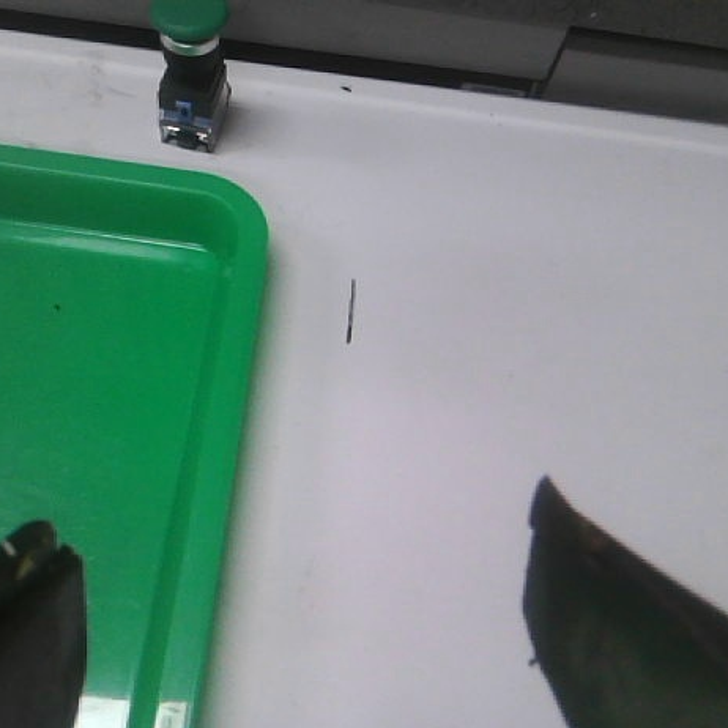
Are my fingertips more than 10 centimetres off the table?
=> Yes.
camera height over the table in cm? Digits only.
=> 31.1
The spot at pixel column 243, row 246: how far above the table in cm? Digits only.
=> 2.8
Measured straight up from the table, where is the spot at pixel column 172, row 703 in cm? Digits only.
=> 2.9
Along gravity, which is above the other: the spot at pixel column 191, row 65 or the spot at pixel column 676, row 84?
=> spot at pixel column 191, row 65
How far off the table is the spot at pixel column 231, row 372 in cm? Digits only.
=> 2.7
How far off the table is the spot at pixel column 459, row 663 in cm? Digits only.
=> 0.0
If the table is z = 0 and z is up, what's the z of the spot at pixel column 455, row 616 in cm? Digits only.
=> 0.0
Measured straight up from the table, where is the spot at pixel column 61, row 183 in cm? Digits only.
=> 2.6
